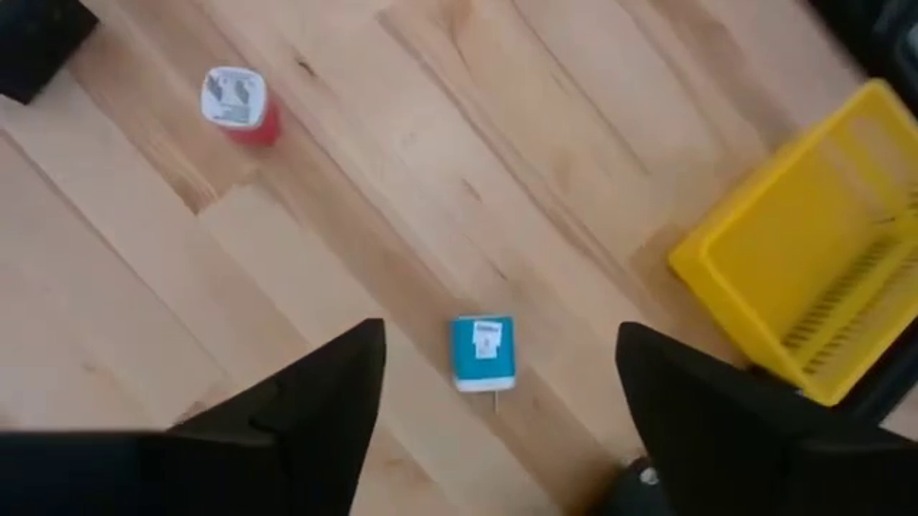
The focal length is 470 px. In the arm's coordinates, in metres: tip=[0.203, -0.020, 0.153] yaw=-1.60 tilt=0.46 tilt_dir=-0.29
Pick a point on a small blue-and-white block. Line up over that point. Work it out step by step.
Small blue-and-white block: at (482, 356)
Where the gripper would land: (441, 315)
Error right in the image: about 0.019 m
Error up in the image: about -0.020 m
Image right, in the arm's axes = (cos(yaw), sin(yaw)) = (cos(-1.60), sin(-1.60)) = (-0.029, -1.000)
Image up, in the arm's axes = (-sin(yaw), cos(yaw)) = (1.000, -0.029)
Move = error right * image right + error up * image up = 0.019 * (-0.029, -1.000) + (-0.020) * (1.000, -0.029) = (-0.021, -0.018) m
Target = tip + move = (0.203, -0.020) + (-0.021, -0.018) = (0.182, -0.038) m
Length of the move = sqrt((-0.021)^2 + (-0.018)^2) = 0.028 m
Lined up to begin with (within 0.02 m)? 0.028 >= 0.02, so no
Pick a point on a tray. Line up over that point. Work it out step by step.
Tray: at (803, 273)
Where the gripper would land: (441, 315)
Error right in the image: about 0.246 m
Error up in the image: about 0.028 m
Image right, in the arm's axes = (cos(yaw), sin(yaw)) = (cos(-1.60), sin(-1.60)) = (-0.029, -1.000)
Image up, in the arm's axes = (-sin(yaw), cos(yaw)) = (1.000, -0.029)
Move = error right * image right + error up * image up = 0.246 * (-0.029, -1.000) + 0.028 * (1.000, -0.029) = (0.021, -0.247) m
Target = tip + move = (0.203, -0.020) + (0.021, -0.247) = (0.224, -0.267) m
Length of the move = sqrt(0.021^2 + (-0.247)^2) = 0.248 m
Lined up to begin with (within 0.02 m)? 0.248 >= 0.02, so no
